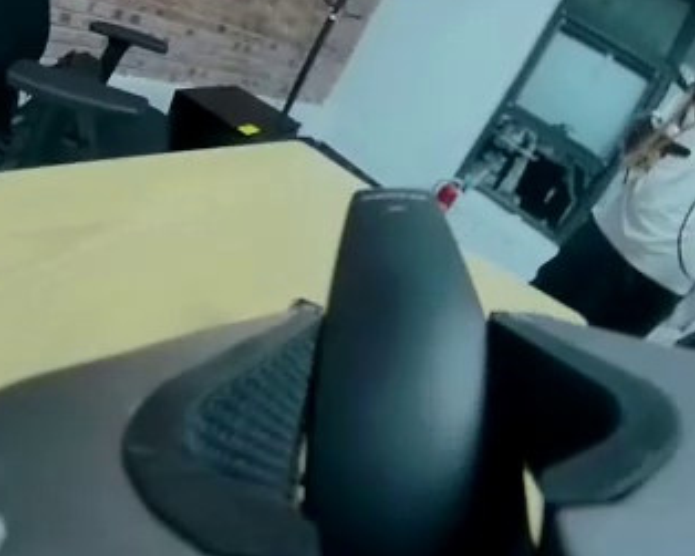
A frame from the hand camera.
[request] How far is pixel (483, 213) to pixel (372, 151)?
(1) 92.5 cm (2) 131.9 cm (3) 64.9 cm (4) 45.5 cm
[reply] (1) 92.5 cm
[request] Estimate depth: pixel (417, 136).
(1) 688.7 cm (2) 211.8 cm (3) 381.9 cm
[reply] (2) 211.8 cm
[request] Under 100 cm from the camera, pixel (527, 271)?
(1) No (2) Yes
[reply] (1) No
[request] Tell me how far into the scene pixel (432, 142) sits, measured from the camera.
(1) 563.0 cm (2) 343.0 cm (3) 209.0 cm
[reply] (3) 209.0 cm
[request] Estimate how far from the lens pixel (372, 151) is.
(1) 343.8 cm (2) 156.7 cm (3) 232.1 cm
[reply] (3) 232.1 cm
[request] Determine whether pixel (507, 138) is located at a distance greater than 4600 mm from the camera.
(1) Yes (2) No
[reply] (2) No
